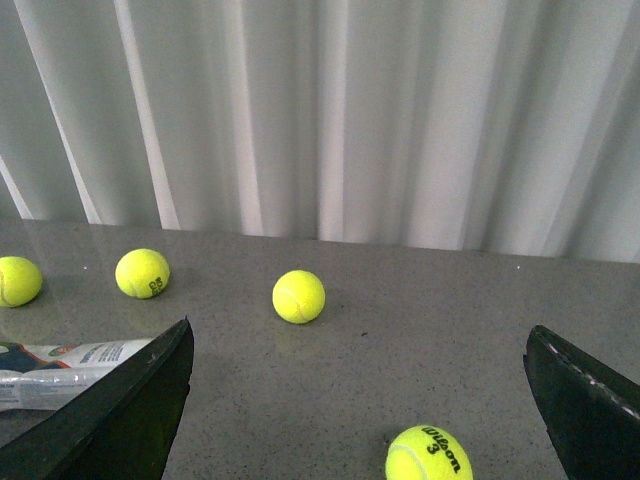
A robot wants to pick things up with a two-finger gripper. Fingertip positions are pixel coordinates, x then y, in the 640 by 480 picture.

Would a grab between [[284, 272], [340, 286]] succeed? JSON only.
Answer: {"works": false, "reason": "misses"}

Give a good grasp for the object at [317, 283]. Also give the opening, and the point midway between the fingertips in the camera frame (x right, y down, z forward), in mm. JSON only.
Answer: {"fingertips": [[266, 297], [331, 296]], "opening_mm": 84, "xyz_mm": [-28, 68, 517]}

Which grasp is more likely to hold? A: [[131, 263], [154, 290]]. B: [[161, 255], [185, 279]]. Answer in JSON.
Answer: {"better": "A", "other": "slips"}

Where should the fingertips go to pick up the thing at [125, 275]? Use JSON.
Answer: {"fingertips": [[110, 285], [176, 265]]}

